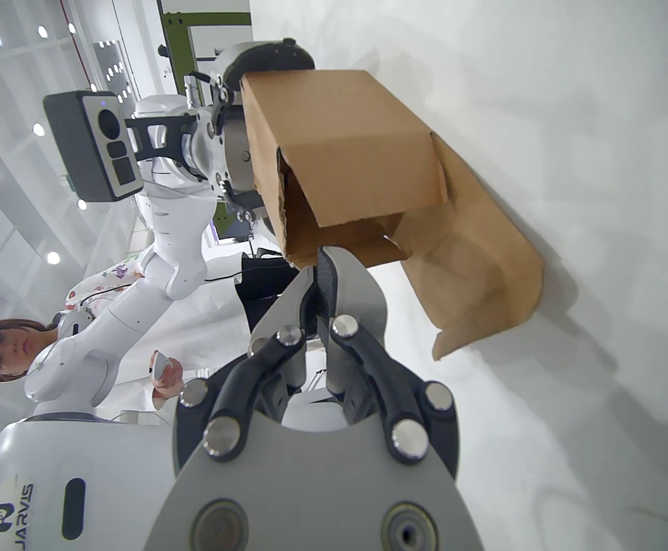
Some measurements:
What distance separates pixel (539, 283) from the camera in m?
Along the camera's viewing axis, pixel (539, 283) is 0.090 m out.

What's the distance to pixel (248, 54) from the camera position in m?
Looking through the camera, pixel (248, 54) is about 0.124 m away.

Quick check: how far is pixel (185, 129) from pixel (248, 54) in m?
A straight line from pixel (185, 129) to pixel (248, 54) would be 0.129 m long.

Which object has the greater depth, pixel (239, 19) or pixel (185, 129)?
In this photo, of pixel (239, 19) and pixel (185, 129), the more distant one is pixel (239, 19).

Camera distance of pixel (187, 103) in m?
The estimated depth of pixel (187, 103) from the camera is 0.229 m.

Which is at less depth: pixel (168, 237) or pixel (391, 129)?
Between pixel (168, 237) and pixel (391, 129), the lens is nearest to pixel (391, 129).

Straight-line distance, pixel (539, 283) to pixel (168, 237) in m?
The real-world distance between pixel (539, 283) and pixel (168, 237) is approximately 0.452 m.

